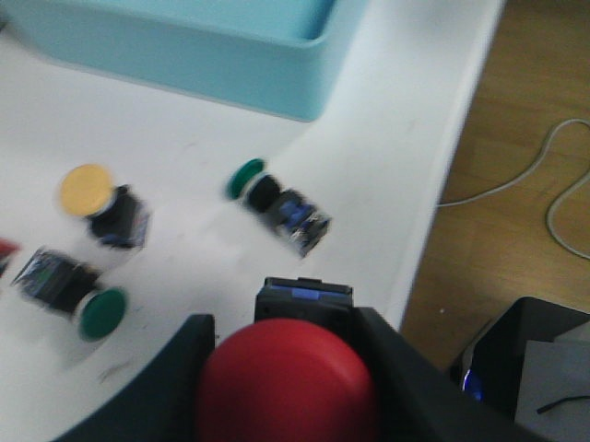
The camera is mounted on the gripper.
If this photo were cropped to just its right half, would most of the yellow button at column 87, row 188 survive the crop?

No.

If you push the yellow button at column 87, row 188 toward the centre of the photo, on which side of it are you, left or right?

Left.

